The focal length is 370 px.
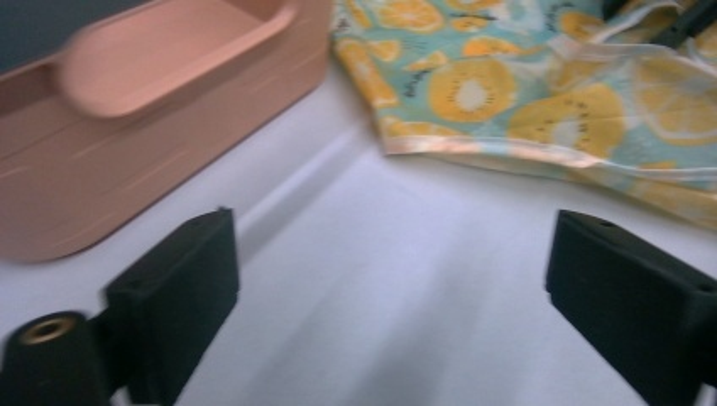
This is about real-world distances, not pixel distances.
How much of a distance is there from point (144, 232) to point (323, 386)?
0.301 feet

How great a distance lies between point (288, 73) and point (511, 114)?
0.385 feet

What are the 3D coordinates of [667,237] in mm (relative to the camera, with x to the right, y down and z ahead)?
(146, 16, 172)

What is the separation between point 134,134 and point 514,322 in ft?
0.504

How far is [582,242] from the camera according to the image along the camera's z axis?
0.082 metres

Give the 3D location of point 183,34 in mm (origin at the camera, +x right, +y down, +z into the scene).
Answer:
(-103, -99, 213)

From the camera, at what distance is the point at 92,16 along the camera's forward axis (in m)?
0.088

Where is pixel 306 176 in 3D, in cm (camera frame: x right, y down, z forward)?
(-2.4, -1.2, 16.9)

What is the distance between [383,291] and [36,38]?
12.4 centimetres

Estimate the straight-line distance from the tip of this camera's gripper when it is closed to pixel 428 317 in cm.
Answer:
4.7

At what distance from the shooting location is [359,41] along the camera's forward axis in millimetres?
217

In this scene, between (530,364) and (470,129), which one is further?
(470,129)

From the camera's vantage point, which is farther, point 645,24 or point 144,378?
point 645,24

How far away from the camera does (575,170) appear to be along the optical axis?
0.172 metres

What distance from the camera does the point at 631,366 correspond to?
0.071m

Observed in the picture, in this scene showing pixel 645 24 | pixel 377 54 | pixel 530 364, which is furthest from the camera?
pixel 645 24

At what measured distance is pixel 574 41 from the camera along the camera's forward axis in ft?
0.817

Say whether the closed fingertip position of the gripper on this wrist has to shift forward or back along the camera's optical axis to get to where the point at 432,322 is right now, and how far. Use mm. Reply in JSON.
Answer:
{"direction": "forward", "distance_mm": 25}

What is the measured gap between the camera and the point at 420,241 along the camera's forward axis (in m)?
0.157

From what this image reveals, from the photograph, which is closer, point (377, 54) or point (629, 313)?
point (629, 313)

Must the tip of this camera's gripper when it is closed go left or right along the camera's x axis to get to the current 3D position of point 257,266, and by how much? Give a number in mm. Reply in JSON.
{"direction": "left", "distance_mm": 49}

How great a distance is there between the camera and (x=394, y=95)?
198 mm

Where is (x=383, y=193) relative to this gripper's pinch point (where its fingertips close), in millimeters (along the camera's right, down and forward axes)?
(2, -12, 55)

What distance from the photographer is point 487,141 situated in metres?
0.179

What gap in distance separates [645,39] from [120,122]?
31.3cm

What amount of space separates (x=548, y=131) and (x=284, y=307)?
15.0cm

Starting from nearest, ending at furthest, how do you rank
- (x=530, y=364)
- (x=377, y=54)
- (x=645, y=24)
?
(x=530, y=364) → (x=377, y=54) → (x=645, y=24)
